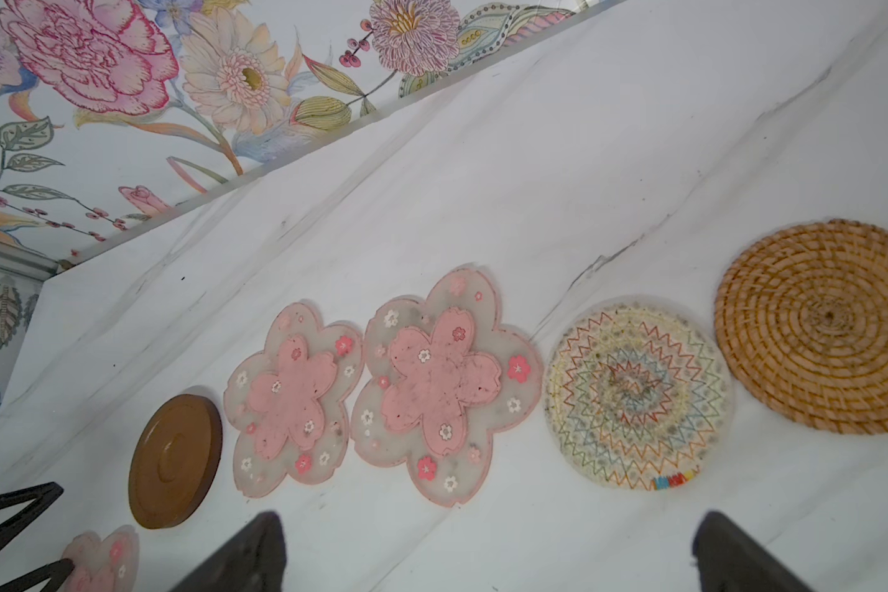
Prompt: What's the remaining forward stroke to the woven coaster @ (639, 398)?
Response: 13.0 cm

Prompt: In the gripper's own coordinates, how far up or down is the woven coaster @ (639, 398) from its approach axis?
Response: down 7.0 cm

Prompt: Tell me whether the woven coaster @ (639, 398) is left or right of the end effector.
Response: right

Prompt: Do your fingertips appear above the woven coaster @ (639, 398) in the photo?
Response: no

